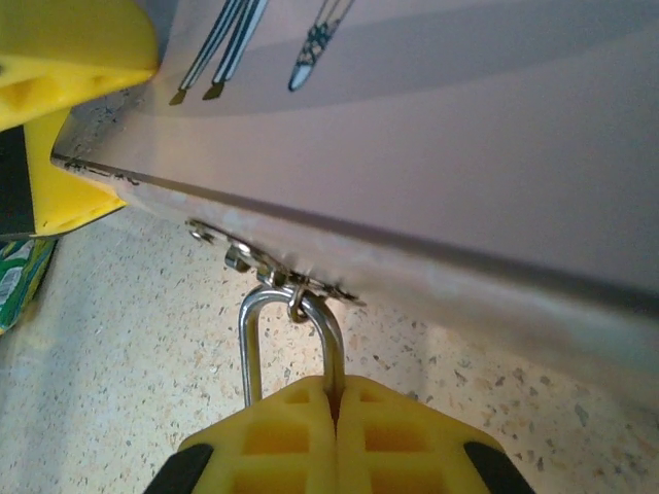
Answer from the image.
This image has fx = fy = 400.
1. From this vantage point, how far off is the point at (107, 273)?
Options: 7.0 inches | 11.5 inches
11.5 inches
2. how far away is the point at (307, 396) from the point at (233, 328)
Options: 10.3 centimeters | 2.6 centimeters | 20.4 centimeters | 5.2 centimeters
10.3 centimeters
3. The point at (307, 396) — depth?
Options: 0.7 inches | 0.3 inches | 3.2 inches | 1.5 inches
3.2 inches
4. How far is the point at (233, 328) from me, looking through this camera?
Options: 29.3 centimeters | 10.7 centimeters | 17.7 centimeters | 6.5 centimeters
17.7 centimeters
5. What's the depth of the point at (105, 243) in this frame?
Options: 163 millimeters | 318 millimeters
318 millimeters
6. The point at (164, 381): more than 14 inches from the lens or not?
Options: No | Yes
No
